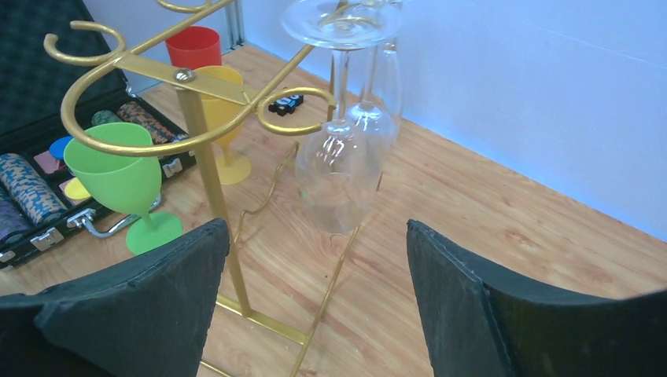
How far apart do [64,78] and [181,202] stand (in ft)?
1.005

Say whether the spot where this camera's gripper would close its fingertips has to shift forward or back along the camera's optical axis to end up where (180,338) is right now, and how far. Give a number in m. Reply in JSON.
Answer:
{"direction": "back", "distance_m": 0.047}

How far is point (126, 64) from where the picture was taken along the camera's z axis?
6.58 inches

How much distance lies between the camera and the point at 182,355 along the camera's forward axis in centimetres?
10.3

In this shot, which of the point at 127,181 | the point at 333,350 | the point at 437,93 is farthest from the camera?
the point at 437,93

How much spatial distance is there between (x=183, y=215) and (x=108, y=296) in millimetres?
463

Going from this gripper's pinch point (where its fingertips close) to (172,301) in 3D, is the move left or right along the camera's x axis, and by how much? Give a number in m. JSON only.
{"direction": "left", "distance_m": 0.040}

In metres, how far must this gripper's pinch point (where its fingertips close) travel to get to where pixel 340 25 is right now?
0.116

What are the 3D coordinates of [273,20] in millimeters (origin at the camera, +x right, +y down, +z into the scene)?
(-137, -402, 810)

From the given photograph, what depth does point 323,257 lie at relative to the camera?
18.69 inches

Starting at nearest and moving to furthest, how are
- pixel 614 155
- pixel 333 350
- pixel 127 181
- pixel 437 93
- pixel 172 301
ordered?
pixel 172 301
pixel 127 181
pixel 333 350
pixel 614 155
pixel 437 93

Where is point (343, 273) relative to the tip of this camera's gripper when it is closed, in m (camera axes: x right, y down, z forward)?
(0.024, 0.101, 0.312)

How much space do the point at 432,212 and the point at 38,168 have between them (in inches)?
24.16

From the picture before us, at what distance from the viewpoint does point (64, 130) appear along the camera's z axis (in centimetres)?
55.9

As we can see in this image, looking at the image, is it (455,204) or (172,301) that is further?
(455,204)

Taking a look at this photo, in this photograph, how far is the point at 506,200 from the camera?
1.892ft

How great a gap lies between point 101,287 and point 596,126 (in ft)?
2.149

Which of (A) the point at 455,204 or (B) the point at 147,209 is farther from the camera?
(A) the point at 455,204

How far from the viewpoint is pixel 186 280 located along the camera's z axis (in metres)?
0.106

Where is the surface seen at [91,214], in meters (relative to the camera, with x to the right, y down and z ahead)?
(-0.324, 0.037, 0.455)

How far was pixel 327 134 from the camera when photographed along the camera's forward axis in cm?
25.2

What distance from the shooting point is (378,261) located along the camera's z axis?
0.477m

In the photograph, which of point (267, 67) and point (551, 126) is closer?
point (551, 126)

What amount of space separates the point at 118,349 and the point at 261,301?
0.371 meters

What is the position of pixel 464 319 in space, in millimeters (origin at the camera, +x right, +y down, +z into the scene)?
(34, 34, 85)

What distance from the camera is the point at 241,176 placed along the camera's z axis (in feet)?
1.839

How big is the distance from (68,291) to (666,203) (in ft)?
2.397
